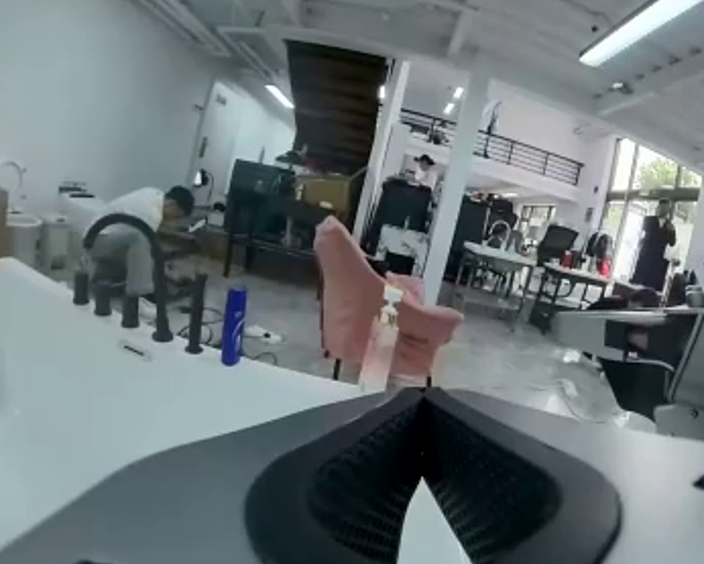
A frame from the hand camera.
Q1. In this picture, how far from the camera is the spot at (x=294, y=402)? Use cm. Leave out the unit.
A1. 66.7

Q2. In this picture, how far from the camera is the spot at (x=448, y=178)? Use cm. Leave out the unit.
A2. 297.7

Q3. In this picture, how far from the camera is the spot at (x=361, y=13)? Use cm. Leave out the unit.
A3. 260.2

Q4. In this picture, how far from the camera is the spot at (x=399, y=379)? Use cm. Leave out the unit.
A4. 188.8

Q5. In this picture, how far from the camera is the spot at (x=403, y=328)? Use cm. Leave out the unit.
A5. 136.4

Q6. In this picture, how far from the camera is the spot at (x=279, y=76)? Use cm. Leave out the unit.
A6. 454.8

